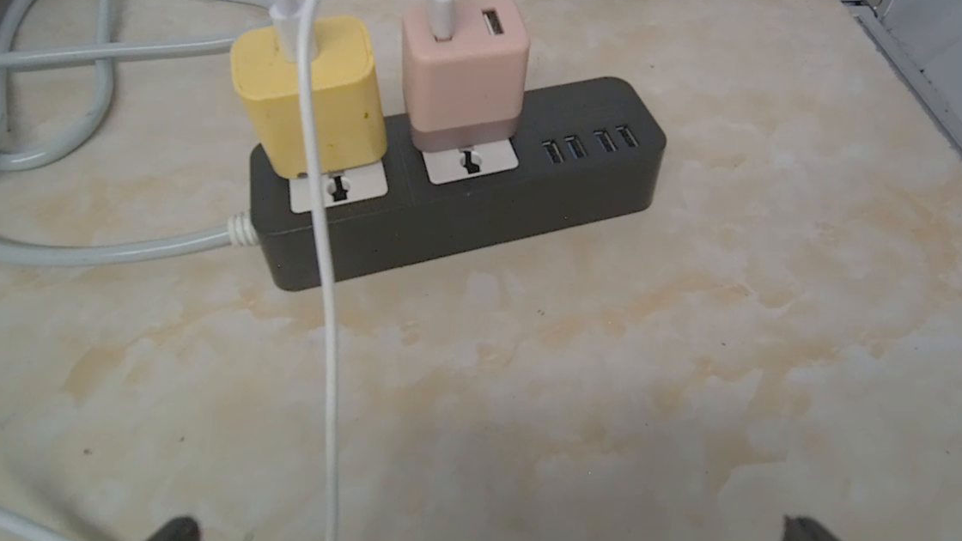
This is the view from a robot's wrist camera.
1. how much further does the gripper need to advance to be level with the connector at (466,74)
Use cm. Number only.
10.5
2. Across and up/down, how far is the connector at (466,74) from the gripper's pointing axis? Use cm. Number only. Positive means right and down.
[-1.0, -4.1]
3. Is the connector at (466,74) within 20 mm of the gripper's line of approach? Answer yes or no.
no
